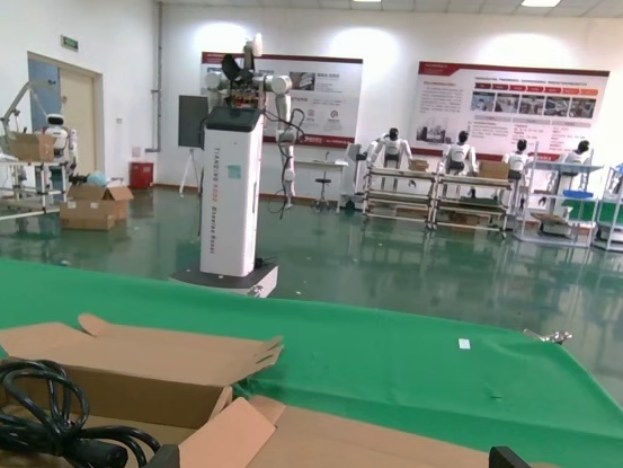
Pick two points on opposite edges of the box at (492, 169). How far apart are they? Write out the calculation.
True span ≈ 35.2 cm
Opposite edges: (480, 168), (508, 171)
Span in the image = √((508 - 480)² + (171 - 168)²) = 28 px
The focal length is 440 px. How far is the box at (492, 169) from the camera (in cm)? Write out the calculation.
Distance = focal length × true span / span in the image = 440 × 35.2 / 28 = 553.1 cm
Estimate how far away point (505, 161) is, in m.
6.030
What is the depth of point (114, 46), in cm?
616.1
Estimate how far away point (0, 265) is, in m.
0.914
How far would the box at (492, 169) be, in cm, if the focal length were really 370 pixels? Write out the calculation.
Distance = focal length × true span / span in the image = 370 × 35.2 / 28 = 465.1 cm
